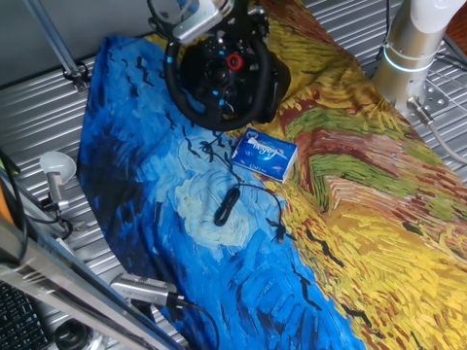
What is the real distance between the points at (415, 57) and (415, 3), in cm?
16.1
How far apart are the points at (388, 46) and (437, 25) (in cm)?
13.9
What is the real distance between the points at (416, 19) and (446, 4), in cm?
6.5
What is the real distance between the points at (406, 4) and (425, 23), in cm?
5.8
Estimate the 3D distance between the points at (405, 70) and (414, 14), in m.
0.17
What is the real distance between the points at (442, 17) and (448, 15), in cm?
1.2
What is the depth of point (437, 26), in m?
0.95
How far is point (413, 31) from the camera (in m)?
0.97
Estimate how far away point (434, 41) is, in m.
1.00
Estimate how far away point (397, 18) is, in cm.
99.8
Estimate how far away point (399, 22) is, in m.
0.99
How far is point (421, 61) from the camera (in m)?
1.05
